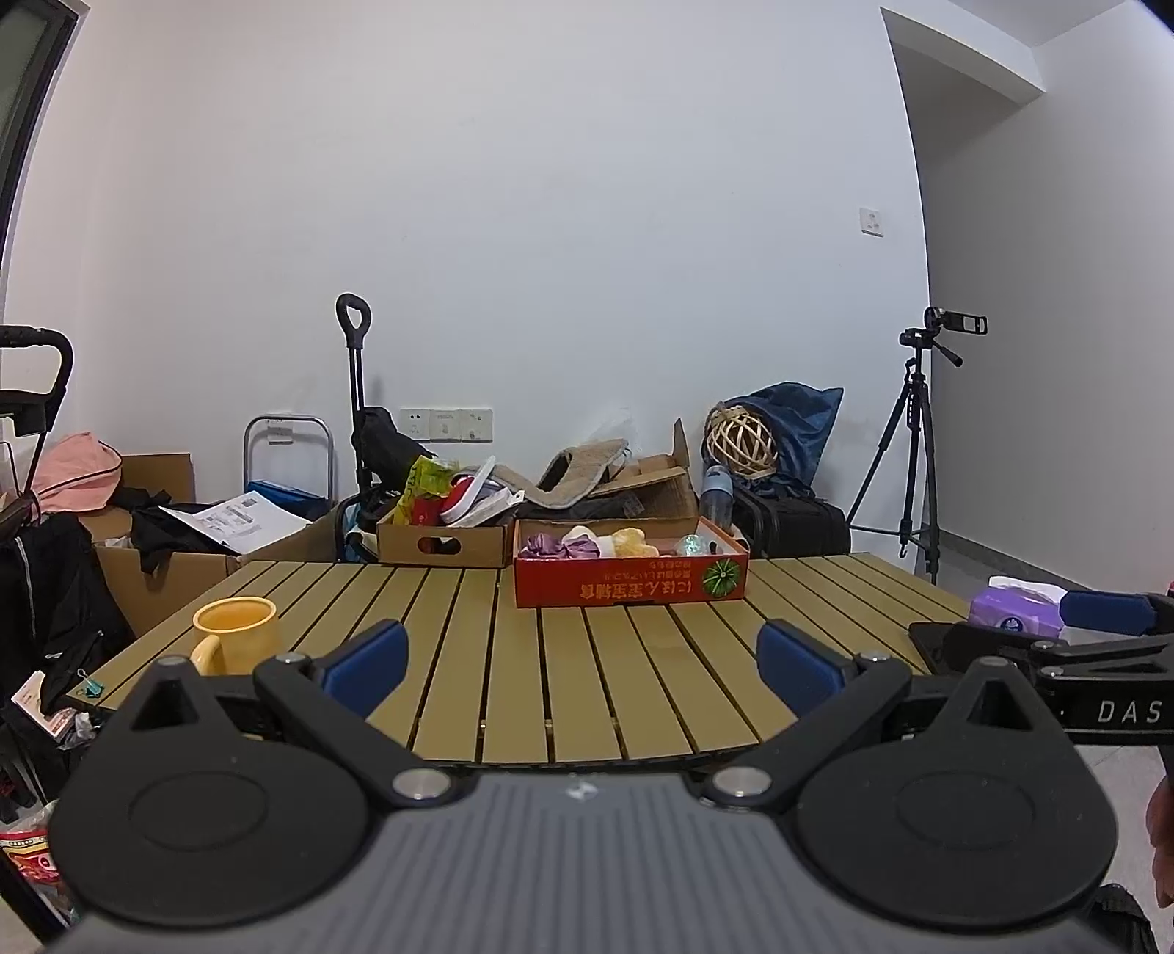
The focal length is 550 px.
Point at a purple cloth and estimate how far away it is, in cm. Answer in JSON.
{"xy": [544, 544], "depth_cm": 77.5}
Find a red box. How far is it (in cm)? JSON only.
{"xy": [706, 577], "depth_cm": 74.5}
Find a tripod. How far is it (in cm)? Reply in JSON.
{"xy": [923, 339], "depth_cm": 120.2}
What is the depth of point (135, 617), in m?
0.831
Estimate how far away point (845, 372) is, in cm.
150.9
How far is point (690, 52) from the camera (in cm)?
130.9
